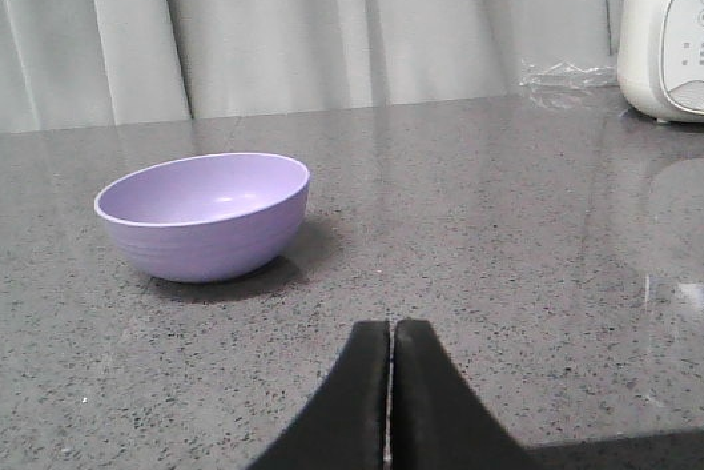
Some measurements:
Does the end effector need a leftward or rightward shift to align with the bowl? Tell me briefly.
For the bowl, it's left.
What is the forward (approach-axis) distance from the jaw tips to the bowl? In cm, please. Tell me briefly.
35.2 centimetres ahead.
